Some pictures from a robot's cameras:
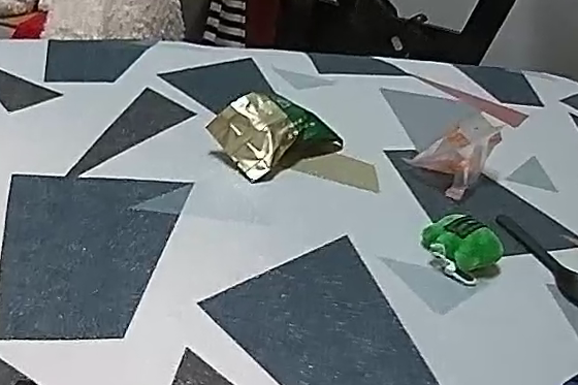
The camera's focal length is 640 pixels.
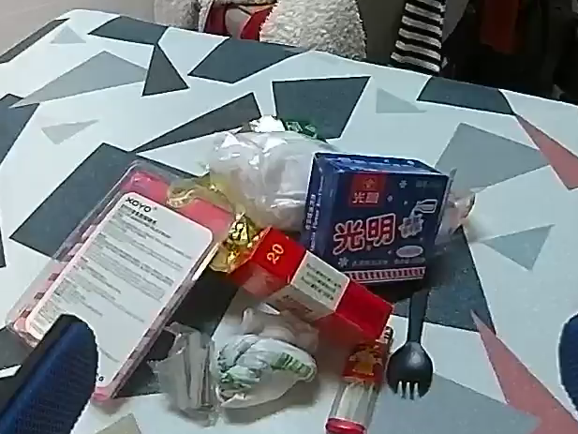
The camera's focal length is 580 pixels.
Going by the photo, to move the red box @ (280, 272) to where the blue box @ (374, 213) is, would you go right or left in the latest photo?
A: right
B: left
A: right
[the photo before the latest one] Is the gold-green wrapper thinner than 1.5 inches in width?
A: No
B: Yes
A: No
